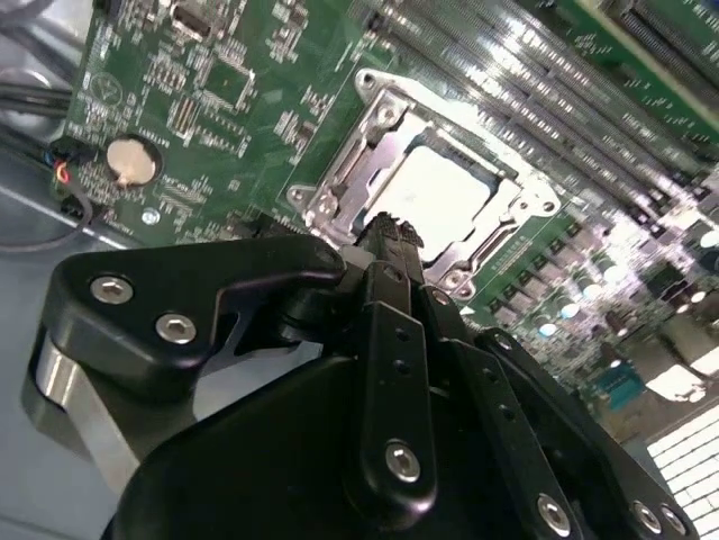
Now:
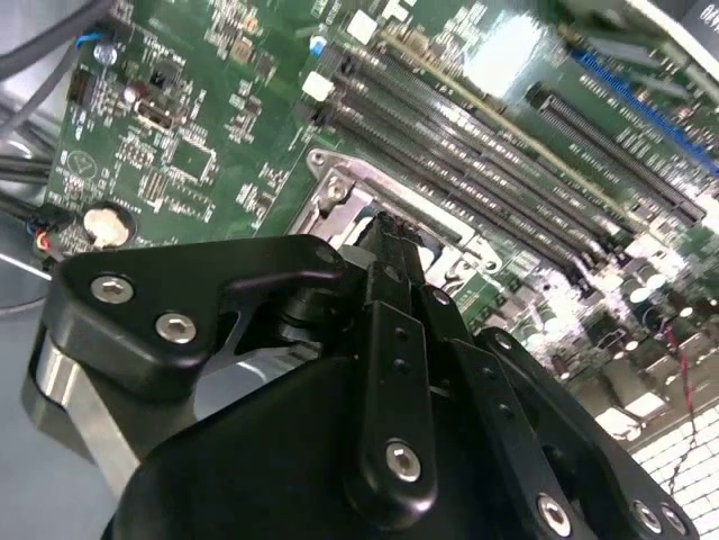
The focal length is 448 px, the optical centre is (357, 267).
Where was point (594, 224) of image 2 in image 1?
[665, 157]
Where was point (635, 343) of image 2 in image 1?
[701, 294]
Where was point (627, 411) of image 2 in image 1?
[692, 368]
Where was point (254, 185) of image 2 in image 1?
[295, 112]
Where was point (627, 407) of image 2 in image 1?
[692, 365]
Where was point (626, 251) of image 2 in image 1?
[703, 184]
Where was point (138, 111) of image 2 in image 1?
[174, 17]
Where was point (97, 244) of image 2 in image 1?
[120, 182]
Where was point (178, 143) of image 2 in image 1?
[213, 63]
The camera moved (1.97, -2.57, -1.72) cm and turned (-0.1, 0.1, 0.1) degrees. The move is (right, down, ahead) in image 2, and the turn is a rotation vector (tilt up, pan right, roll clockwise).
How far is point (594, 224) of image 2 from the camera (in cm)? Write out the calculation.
In image 1: (665, 157)
Lens distortion: small
Without the rotation = (665, 157) rotated by (0.1, -0.1, -0.1) degrees = (664, 156)
Disparity in x = 664 - 594 = 70 px
Pixels from centre = 664 - 357 = 307 px
Depth = (focal length * move right - pixels from centre * move ahead) / disparity = (448 * 1.97 - 307 * (-1.72)) / 70 = (882.56 - (-528.04)) / 70 = 1410.6 / 70 = 20.2 cm
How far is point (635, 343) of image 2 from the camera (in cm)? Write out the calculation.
In image 1: (701, 294)
Lens distortion: small
Without the rotation = (701, 294) rotated by (0.1, -0.1, -0.1) degrees = (700, 293)
Disparity in x = 700 - 635 = 65 px
Pixels from centre = 700 - 357 = 343 px
Depth = (focal length * move right - pixels from centre * move ahead) / disparity = (448 * 1.97 - 343 * (-1.72)) / 65 = (882.56 - (-589.96)) / 65 = 1472.52 / 65 = 22.7 cm
